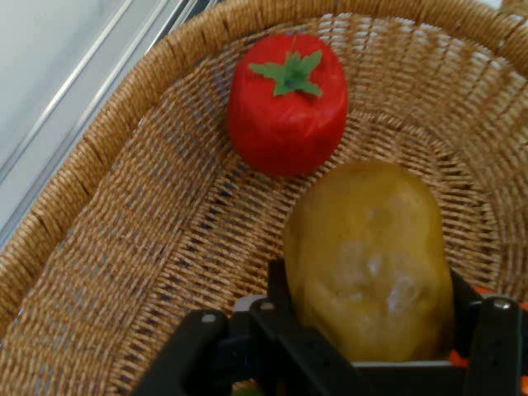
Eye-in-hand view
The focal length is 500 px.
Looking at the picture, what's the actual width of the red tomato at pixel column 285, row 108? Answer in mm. 65 mm
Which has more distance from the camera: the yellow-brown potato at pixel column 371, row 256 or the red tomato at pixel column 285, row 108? the red tomato
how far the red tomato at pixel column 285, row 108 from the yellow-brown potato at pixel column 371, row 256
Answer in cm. 13.3 cm
